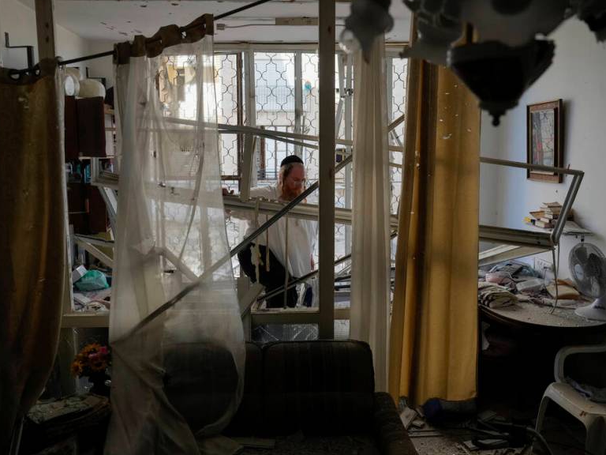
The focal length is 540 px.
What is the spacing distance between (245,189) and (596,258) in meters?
1.85

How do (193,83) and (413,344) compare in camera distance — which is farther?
(413,344)

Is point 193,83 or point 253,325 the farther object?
point 253,325

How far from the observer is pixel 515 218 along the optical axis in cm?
428

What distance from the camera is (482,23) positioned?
0.87 metres

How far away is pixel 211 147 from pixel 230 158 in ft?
8.55

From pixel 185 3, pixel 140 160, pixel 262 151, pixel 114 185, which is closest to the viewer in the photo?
pixel 140 160

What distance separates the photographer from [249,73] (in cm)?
468

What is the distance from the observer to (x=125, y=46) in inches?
83.2

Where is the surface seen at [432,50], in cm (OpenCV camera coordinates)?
(27, -37, 115)

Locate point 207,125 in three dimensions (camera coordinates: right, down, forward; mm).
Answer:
(-386, -411, 2167)

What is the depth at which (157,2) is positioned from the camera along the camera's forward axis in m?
3.28

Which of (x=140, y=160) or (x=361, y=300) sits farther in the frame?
(x=361, y=300)

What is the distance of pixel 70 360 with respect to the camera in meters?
2.92

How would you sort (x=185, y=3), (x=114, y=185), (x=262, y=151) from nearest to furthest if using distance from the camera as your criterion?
(x=114, y=185)
(x=185, y=3)
(x=262, y=151)

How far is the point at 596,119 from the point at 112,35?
11.8 ft

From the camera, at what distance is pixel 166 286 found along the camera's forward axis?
7.36 ft

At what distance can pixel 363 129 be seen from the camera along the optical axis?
265 centimetres

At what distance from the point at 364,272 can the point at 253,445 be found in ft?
3.21

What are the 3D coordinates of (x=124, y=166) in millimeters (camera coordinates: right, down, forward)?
(-709, -243, 2130)

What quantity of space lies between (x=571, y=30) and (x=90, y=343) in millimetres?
3427

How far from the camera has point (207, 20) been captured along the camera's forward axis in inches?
82.0

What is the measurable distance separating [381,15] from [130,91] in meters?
1.33
